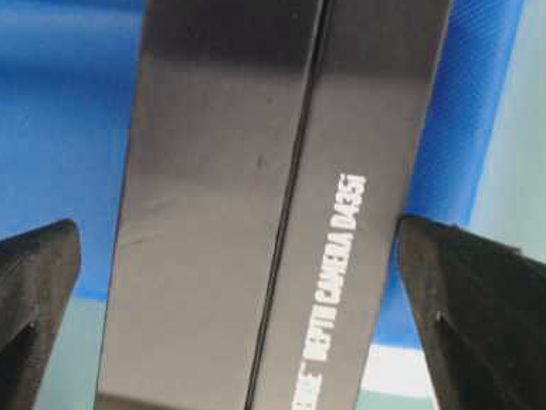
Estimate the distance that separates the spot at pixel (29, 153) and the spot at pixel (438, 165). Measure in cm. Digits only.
11.6
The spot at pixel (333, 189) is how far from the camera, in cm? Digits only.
17.0
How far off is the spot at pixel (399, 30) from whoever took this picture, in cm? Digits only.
16.1
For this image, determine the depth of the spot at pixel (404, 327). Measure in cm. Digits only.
28.0
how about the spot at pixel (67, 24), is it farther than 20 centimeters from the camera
Yes
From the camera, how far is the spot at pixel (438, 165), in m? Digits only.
0.259
